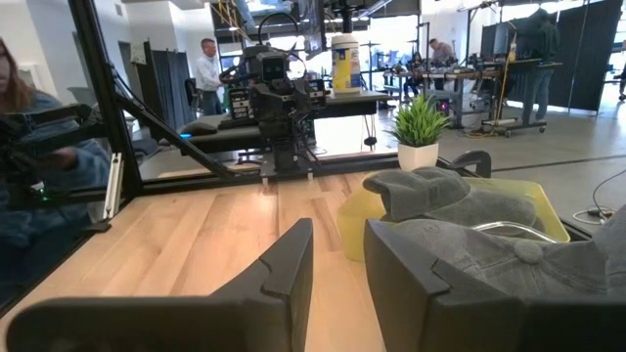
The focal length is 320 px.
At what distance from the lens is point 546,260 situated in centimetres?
18.4

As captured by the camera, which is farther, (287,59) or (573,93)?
(573,93)

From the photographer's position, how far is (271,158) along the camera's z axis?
0.84 metres

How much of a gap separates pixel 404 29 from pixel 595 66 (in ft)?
8.65

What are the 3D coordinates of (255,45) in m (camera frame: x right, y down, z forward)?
(-0.109, -0.263, 0.626)

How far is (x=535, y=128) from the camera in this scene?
4462 mm

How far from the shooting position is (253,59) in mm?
630

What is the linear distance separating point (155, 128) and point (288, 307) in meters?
0.75

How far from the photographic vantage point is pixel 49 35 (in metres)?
3.50

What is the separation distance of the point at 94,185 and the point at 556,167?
12.203 feet

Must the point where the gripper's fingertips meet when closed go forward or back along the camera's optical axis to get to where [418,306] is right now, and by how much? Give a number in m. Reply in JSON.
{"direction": "back", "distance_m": 0.044}

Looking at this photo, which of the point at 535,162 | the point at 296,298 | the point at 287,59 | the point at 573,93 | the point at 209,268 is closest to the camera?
the point at 296,298

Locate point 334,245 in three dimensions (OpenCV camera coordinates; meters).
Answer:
(0.034, 0.100, 0.465)

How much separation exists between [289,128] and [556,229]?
0.53 meters

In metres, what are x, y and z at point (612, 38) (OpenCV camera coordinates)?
(3.959, -1.824, 4.122)

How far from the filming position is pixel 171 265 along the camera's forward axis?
1.473 ft

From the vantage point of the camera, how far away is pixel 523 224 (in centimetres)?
36.9

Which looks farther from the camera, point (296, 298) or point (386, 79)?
point (386, 79)

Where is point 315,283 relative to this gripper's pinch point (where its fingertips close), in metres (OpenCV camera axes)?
(-0.005, 0.111, 0.280)

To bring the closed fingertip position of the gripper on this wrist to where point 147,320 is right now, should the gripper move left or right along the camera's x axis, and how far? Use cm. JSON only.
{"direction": "left", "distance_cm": 2.9}

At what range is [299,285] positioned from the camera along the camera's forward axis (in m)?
0.07

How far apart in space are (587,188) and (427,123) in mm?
2755

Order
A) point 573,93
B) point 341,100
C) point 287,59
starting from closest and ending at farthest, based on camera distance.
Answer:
point 287,59, point 341,100, point 573,93

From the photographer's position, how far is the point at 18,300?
0.40m

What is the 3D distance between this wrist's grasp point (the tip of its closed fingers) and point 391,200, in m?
0.28

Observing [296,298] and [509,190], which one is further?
[509,190]

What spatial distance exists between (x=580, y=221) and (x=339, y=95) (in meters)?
2.03
